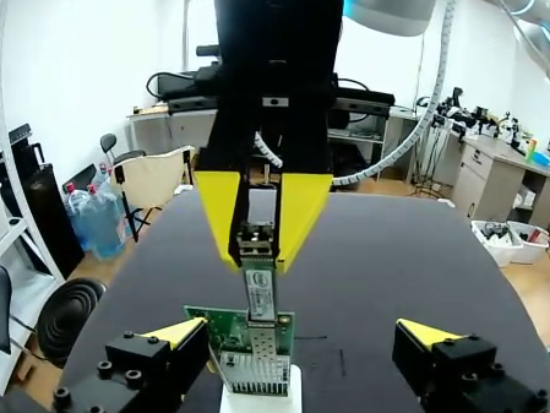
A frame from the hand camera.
Depth check: which is nearer the camera, the optical module at column 260, row 292 or the green board at column 228, row 340? Answer in JSON.
=> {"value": "optical module"}
5000 millimeters — is the spot at pixel column 357, row 155 closer than that to the camera? Answer in JSON.
=> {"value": true}
Compute the depth of the spot at pixel column 326, row 246 in camera coordinates. Report lengths in mm. Answer in JSON.
=> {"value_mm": 419}
